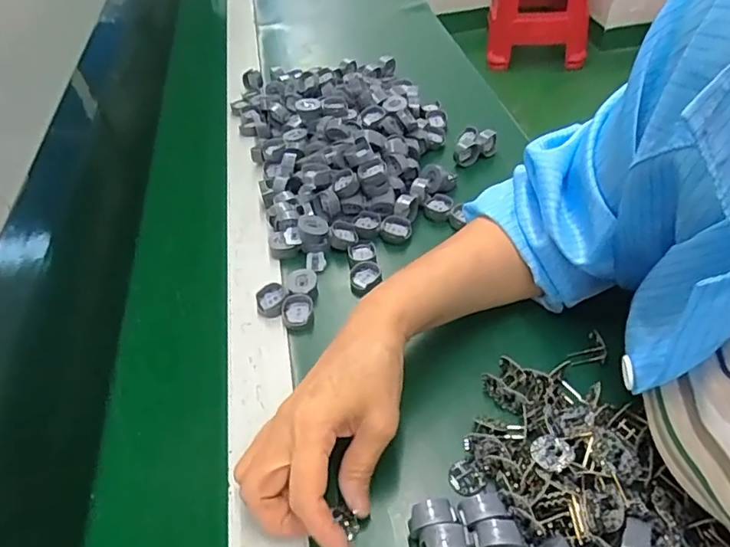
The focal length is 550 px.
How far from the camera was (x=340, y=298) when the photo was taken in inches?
18.95

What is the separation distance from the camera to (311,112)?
2.044 feet

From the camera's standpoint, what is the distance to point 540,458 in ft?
1.11

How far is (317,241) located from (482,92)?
2.786ft

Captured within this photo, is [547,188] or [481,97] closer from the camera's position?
[547,188]

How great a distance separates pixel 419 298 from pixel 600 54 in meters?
2.32

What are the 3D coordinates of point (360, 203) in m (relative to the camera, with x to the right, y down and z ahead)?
(-0.005, -0.069, 0.542)

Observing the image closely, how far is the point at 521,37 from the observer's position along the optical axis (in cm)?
215.3

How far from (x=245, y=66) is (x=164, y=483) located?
923 mm

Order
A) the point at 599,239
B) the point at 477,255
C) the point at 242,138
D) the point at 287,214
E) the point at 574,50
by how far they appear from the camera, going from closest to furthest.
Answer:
the point at 599,239 → the point at 477,255 → the point at 287,214 → the point at 242,138 → the point at 574,50

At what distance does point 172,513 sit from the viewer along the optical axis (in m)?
0.40

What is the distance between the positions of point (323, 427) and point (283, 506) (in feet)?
0.19

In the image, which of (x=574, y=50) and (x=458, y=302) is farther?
(x=574, y=50)

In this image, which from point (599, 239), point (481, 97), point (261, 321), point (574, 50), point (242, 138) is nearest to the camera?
point (599, 239)

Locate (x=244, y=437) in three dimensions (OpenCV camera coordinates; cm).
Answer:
(-8.5, 11.6, 39.1)

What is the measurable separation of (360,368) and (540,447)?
0.407 ft

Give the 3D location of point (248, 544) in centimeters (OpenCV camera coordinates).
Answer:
(-7.1, 16.5, 33.6)

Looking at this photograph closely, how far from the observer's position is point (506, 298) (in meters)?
0.43

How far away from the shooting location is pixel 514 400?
0.38 meters

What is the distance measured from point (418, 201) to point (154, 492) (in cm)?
33.9

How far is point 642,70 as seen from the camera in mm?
298

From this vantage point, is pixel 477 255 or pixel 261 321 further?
pixel 261 321

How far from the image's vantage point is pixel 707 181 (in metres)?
0.25
